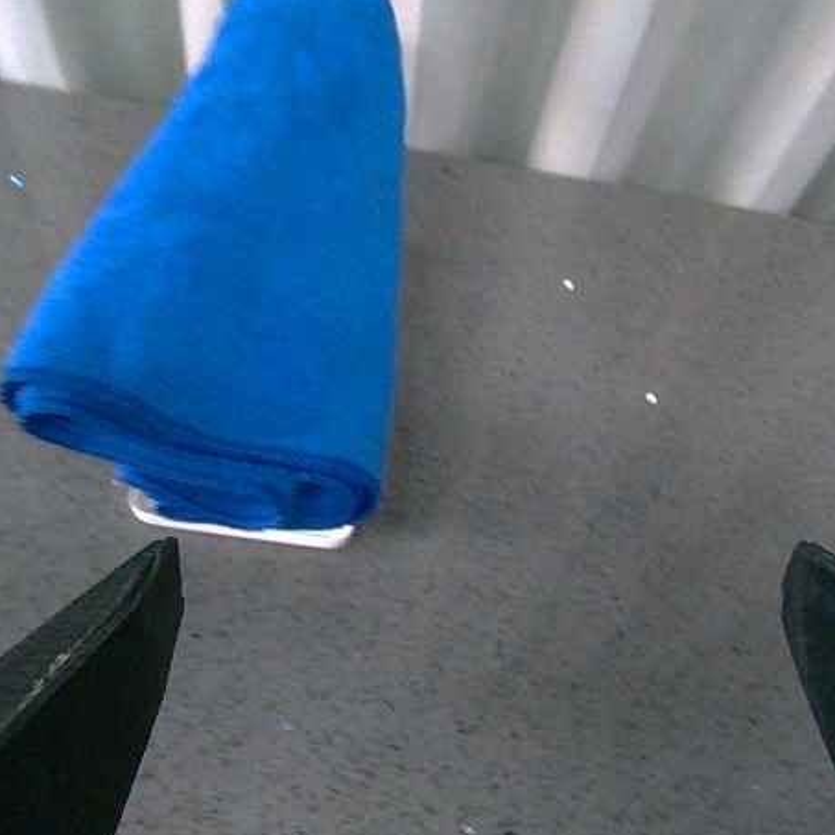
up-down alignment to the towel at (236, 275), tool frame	27 millimetres down
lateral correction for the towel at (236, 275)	76 millimetres left
